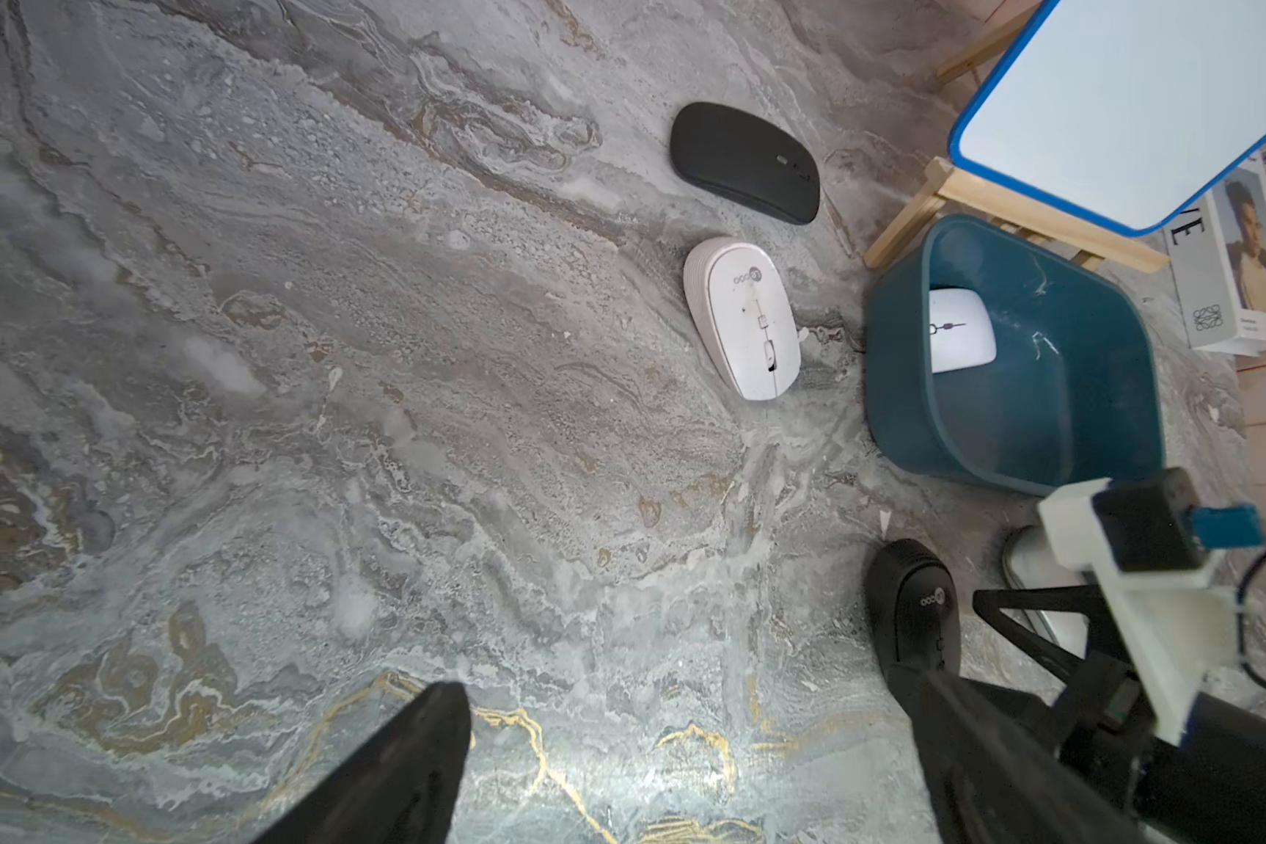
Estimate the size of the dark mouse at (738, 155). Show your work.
True span ~ 10.6 cm
Edges: (672, 128), (819, 189)
Span in pixels = sqrt((819 - 672)**2 + (189 - 128)**2) = 159 px
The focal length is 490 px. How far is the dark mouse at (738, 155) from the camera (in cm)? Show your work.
Depth = focal length * true span / span in pixels = 490 * 10.6 / 159 = 32.7 cm
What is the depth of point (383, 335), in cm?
23.5
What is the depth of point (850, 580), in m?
0.311
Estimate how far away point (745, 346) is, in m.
0.286
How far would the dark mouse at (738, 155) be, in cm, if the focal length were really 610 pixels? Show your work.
Depth = focal length * true span / span in pixels = 610 * 10.6 / 159 = 40.7 cm
